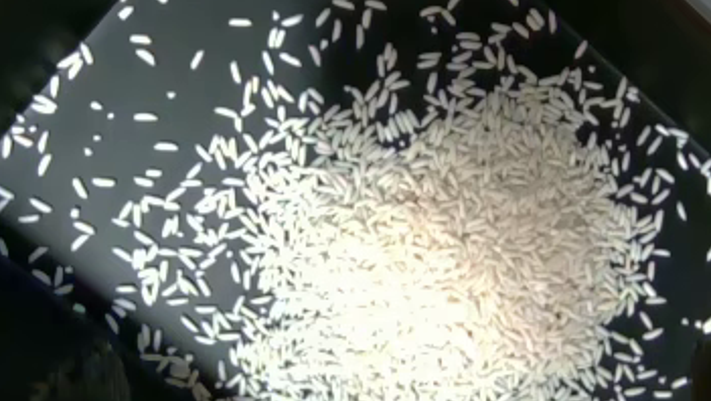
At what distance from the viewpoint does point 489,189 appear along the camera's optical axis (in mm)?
202

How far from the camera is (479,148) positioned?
20.0 centimetres

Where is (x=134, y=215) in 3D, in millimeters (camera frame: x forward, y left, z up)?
(204, 66, -4)

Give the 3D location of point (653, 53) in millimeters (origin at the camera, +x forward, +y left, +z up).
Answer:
(180, -86, 42)

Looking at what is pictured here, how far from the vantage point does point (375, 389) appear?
213 millimetres

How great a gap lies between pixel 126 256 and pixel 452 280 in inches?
3.92

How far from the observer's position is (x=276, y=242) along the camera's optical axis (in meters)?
0.205

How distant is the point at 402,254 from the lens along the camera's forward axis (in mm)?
205

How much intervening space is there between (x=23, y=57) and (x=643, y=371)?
8.39 inches

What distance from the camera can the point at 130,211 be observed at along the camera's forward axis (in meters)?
0.204

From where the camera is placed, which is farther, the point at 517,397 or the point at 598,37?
the point at 517,397

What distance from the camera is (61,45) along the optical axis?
0.195 metres

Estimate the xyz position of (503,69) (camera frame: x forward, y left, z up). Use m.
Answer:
(0.196, -0.045, 0.040)

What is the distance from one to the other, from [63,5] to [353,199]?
100mm

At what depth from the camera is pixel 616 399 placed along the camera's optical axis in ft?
0.706

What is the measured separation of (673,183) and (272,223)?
12.7cm

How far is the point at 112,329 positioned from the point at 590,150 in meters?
0.157

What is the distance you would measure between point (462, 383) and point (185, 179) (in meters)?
0.107

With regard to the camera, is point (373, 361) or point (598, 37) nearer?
point (598, 37)

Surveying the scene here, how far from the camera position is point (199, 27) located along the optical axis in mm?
195
